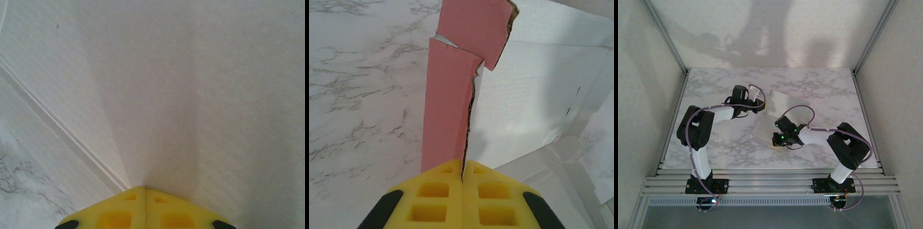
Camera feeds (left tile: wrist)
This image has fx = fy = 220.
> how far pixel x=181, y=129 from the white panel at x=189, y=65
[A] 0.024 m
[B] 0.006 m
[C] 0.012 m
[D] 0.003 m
A
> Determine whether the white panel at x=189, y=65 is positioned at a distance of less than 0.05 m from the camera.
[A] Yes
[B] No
B
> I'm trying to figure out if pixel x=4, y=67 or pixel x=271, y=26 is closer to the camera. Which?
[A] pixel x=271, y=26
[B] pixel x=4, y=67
A
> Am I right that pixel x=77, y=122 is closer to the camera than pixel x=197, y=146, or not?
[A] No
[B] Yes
A
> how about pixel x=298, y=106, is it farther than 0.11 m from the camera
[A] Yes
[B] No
B
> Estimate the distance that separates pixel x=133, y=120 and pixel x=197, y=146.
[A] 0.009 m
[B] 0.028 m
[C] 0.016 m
B
